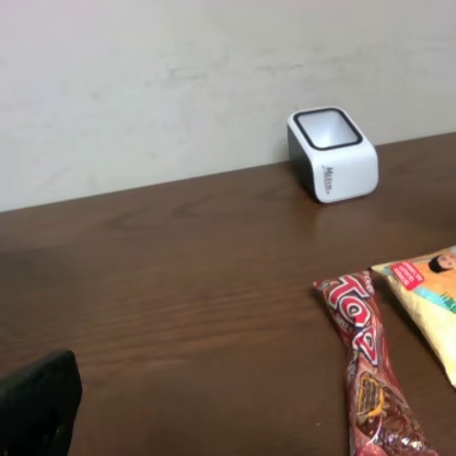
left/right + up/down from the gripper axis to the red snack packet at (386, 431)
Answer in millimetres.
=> right 65 millimetres, down 136 millimetres
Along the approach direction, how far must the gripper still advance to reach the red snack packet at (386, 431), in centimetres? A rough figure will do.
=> approx. 9 centimetres
